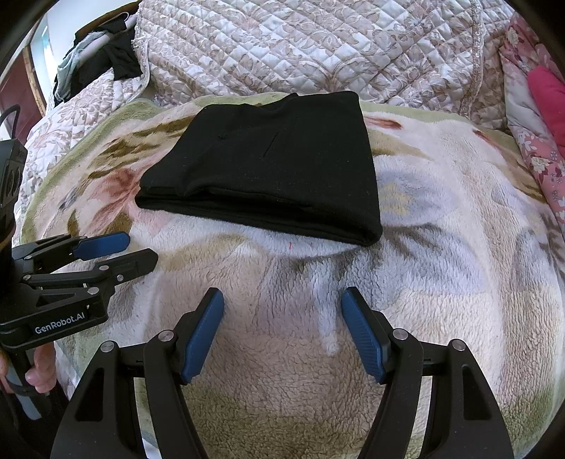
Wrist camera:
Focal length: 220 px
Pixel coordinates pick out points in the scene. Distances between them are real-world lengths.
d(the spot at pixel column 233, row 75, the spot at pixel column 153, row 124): 7.8 in.
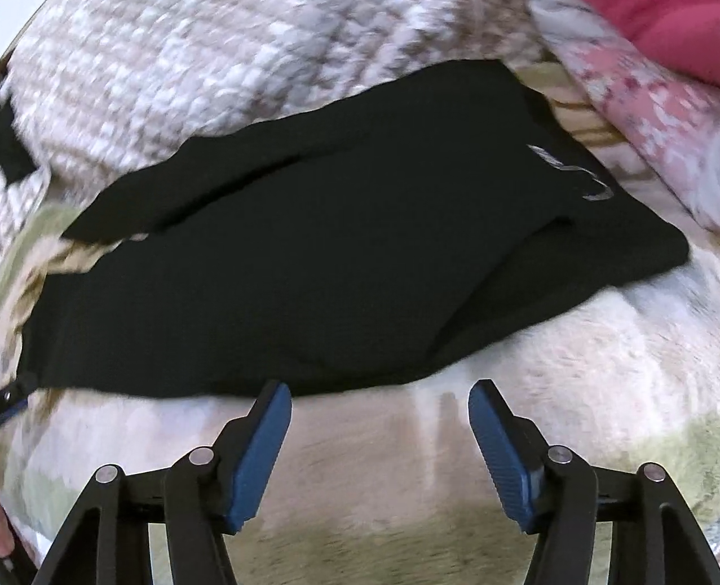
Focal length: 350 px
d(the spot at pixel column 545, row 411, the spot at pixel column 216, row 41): 20.8 in.
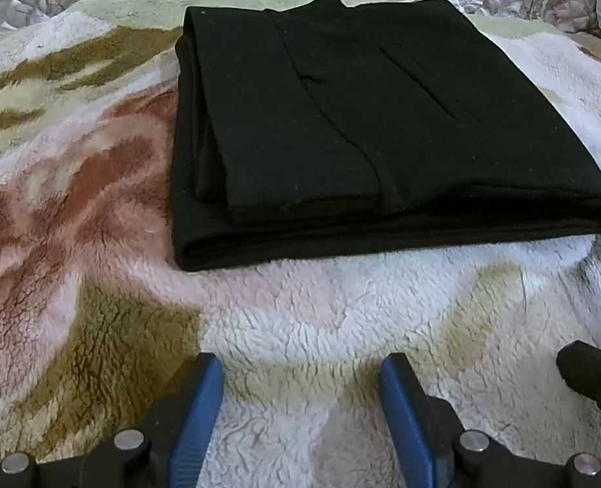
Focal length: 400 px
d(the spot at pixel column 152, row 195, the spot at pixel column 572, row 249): 7.6 in.
